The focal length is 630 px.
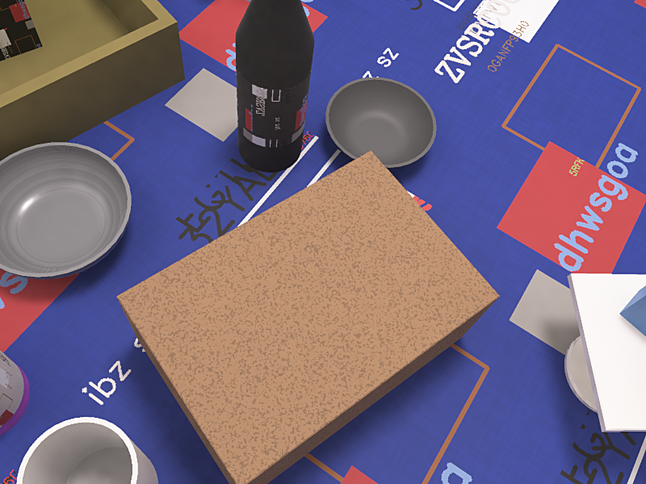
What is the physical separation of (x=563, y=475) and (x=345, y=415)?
0.637 feet

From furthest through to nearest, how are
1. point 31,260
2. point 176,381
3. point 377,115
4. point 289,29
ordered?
point 377,115, point 31,260, point 289,29, point 176,381

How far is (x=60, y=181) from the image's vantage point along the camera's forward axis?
0.552 meters

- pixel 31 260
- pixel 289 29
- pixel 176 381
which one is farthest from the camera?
pixel 31 260

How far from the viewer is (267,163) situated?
1.885ft

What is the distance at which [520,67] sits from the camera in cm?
68.1

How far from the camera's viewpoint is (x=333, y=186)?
1.569 feet

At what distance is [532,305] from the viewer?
55.3cm

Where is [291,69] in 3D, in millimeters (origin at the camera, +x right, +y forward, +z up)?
(-23, 471, 128)

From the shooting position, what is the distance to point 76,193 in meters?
0.553

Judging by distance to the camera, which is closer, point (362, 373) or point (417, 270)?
point (362, 373)

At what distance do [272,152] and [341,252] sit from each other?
14.9 centimetres

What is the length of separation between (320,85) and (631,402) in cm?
40.1

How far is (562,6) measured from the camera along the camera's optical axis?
28.83 inches

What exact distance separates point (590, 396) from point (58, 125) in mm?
507

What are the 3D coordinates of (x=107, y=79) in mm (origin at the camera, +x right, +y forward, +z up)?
(-189, 557, 143)

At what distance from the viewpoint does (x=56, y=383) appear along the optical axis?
48.2 cm

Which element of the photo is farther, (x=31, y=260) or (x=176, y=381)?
(x=31, y=260)

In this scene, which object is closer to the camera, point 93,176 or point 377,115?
point 93,176

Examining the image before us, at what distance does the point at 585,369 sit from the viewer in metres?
0.522

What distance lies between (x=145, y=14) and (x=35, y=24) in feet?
0.456

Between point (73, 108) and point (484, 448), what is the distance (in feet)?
1.466

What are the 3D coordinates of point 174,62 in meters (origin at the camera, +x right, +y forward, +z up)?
(-0.141, 0.598, 0.170)
